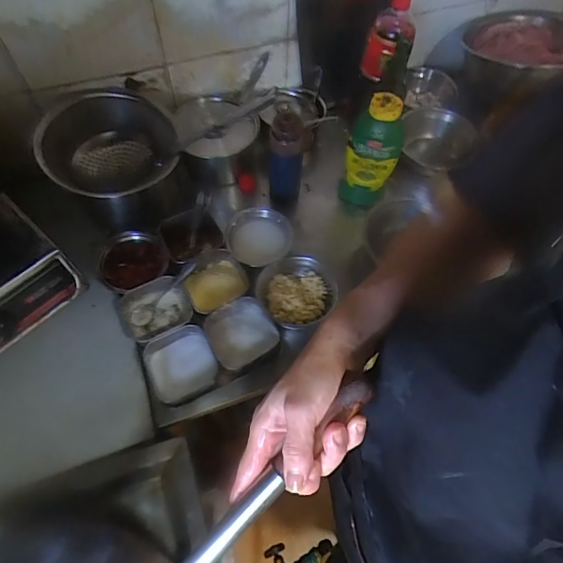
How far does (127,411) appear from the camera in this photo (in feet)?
2.284

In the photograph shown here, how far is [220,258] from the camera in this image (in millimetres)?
814

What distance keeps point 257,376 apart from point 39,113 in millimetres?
707

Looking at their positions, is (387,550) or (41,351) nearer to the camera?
(387,550)

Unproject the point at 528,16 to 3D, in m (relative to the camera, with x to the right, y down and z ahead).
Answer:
(0.543, -0.581, 0.936)

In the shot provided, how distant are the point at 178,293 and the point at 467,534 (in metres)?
0.618

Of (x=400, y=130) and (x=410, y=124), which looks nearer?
(x=400, y=130)

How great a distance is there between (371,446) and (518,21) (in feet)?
3.261

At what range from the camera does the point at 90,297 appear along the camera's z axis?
810 mm

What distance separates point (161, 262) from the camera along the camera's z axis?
796mm

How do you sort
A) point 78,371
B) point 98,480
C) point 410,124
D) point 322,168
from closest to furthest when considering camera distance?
point 98,480
point 78,371
point 410,124
point 322,168

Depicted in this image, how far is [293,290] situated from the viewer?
786mm

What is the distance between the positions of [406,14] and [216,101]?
16.36 inches

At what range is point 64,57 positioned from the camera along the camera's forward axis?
0.807 meters

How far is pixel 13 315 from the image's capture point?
2.392 feet

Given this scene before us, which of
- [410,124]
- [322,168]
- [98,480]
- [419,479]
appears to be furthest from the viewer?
[322,168]

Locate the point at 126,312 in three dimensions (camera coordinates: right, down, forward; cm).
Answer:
(-28.2, 5.7, 77.7)

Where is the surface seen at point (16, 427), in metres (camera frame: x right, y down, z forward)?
(-0.418, 0.230, 0.672)

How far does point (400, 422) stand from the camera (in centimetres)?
35.6

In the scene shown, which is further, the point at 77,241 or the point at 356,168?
the point at 77,241

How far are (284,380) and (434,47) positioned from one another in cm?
93.8

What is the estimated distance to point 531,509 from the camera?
0.831ft

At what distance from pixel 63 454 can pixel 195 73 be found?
763mm
